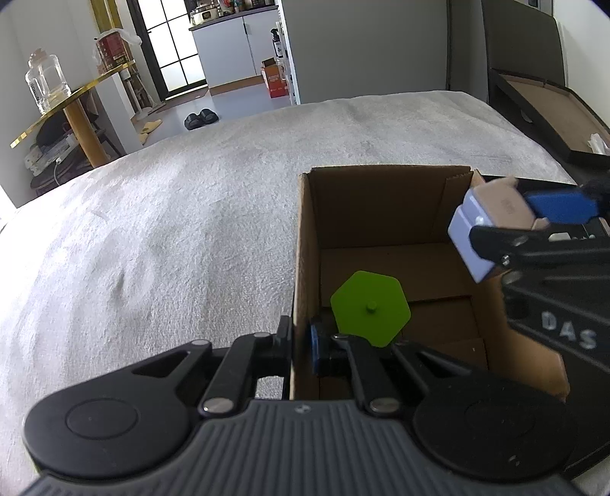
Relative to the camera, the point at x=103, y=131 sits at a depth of 1158 millimetres.
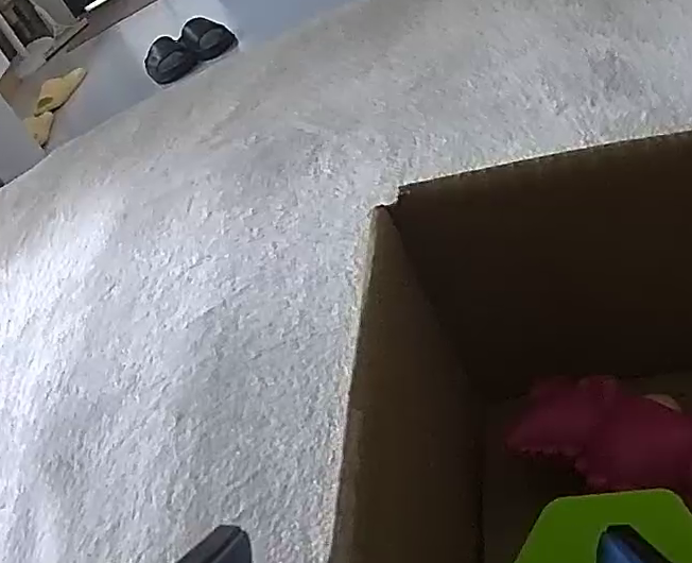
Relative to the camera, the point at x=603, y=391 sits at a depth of 201 millimetres.
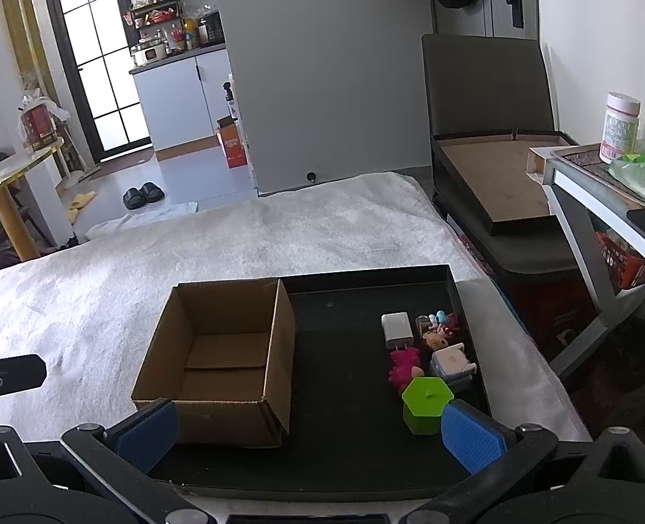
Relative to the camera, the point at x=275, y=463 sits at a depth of 385 millimetres.
